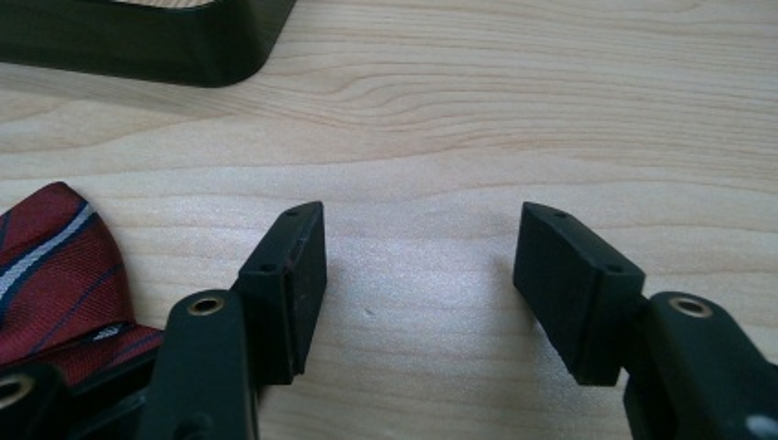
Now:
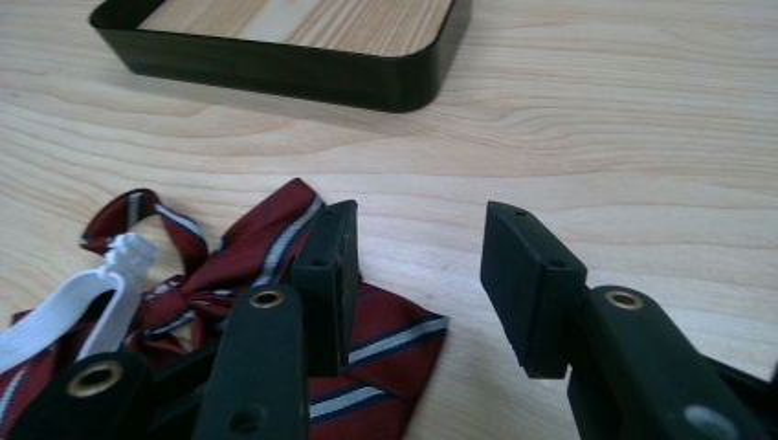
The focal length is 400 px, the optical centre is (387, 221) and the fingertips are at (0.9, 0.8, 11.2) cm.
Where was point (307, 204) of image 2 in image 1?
[70, 217]
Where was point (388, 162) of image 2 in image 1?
[195, 152]
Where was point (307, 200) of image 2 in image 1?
[71, 212]
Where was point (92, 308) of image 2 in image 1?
out of view
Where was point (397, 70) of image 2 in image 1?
[204, 27]
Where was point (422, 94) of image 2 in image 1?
[243, 61]
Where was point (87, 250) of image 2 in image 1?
out of view
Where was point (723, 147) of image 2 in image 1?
[583, 114]
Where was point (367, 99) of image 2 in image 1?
[173, 71]
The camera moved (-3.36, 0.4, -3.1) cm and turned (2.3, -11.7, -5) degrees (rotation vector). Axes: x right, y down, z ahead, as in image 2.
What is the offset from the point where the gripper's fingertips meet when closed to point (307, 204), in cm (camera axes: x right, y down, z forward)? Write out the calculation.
Same point in image 1: (70, 217)
Lens distortion: small
With the camera's turn undone = (70, 217) rotated by (-2.3, 11.7, 5) degrees = (187, 212)
Disparity in x = 187 - 307 = -120 px
Pixels from centre = 187 - 387 = -200 px
Depth = (focal length * move right - pixels from centre * move ahead) / disparity = (400 * (-3.36) - (-200) * (-3.1)) / (-120) = (-1344 - 620) / (-120) = -1964 / (-120) = 16.4 cm
Right of the camera = (x - centre x) * depth / focal length = (307 - 387) * 16.4 / 400 = -3.3 cm
Down from the camera = (y - centre y) * depth / focal length = (204 - 221) * 16.4 / 400 = -0.7 cm
Offset = (right, down, depth) - fingertips = (-3.3, -0.7, 16.4) - (0.9, 0.8, 11.2) = (-4.2, -1.5, 5.2) cm
Between the fingers? no
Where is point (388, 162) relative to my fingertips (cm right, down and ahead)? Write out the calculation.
Same point in image 1: (195, 152)
Lens distortion: small
With the camera's turn undone = (195, 152) rotated by (-2.3, 11.7, 5) degrees = (294, 161)
Disparity in x = 294 - 388 = -94 px
Pixels from centre = 294 - 387 = -93 px
Depth = (focal length * move right - pixels from centre * move ahead) / disparity = (400 * (-3.36) - (-93) * (-3.1)) / (-94) = (-1344 - 288.3) / (-94) = -1632.3 / (-94) = 17.4 cm
Right of the camera = (x - centre x) * depth / focal length = (388 - 387) * 17.4 / 400 = 0.0 cm
Down from the camera = (y - centre y) * depth / focal length = (162 - 221) * 17.4 / 400 = -2.6 cm
Offset = (right, down, depth) - fingertips = (0.0, -2.6, 17.4) - (0.9, 0.8, 11.2) = (-0.9, -3.4, 6.2) cm
Between the fingers? no
